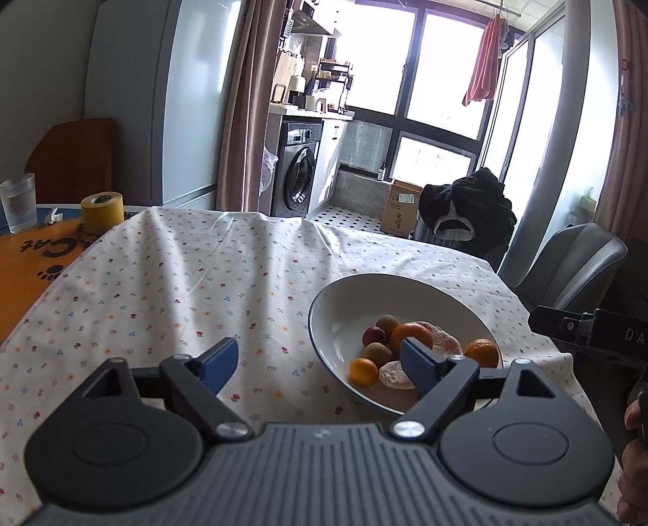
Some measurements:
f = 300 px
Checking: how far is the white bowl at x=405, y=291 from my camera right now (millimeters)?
Approx. 360 mm.

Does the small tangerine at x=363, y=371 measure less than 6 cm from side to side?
Yes.

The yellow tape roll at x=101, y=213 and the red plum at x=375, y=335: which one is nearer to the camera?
The red plum.

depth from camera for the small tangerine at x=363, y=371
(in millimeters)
Approx. 248 mm.

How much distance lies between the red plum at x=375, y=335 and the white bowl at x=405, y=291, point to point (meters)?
Approx. 0.095 m.

